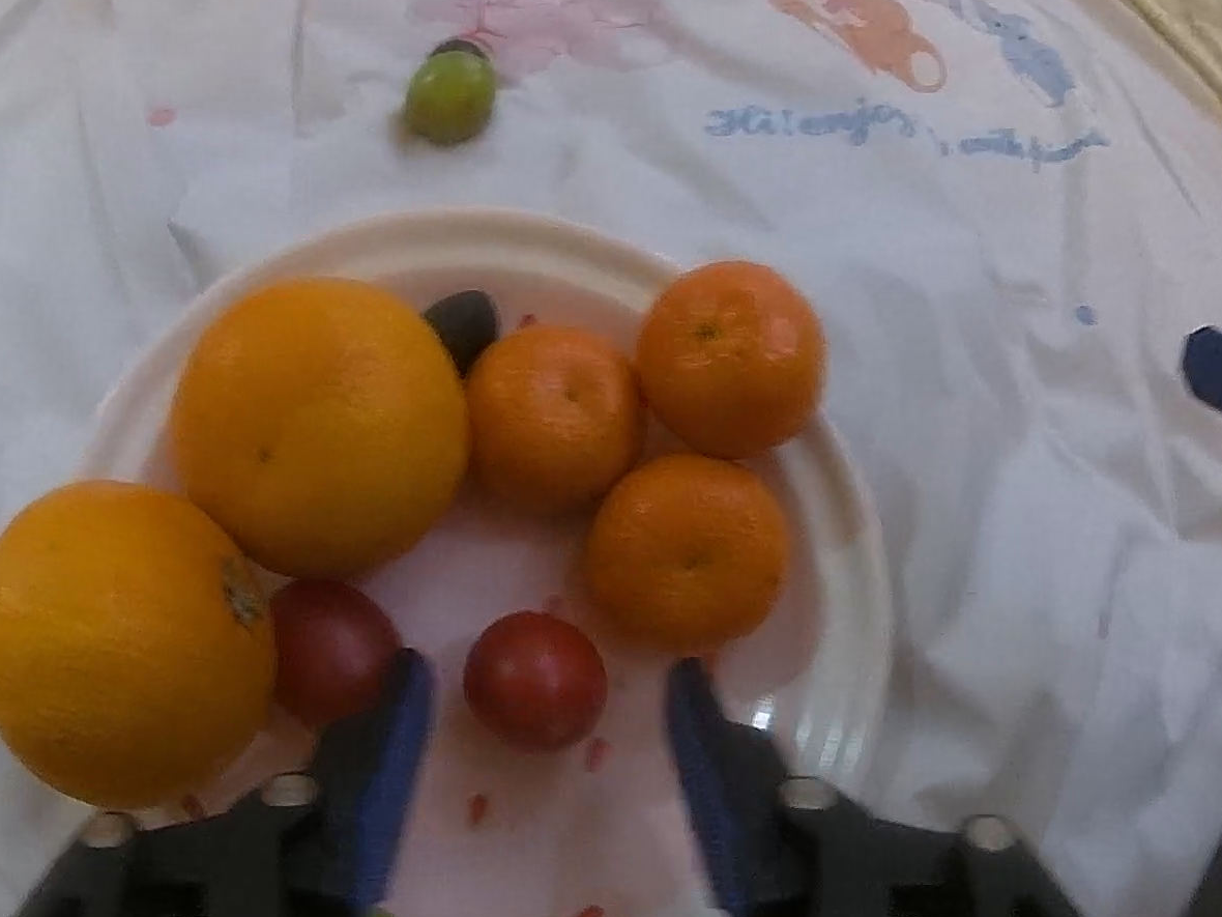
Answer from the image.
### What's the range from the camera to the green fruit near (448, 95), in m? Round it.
Depth: 0.17 m.

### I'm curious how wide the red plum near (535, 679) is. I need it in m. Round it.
Around 0.03 m across.

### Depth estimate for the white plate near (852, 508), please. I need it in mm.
Close to 143 mm.

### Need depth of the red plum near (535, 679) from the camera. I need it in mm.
120 mm from the camera.

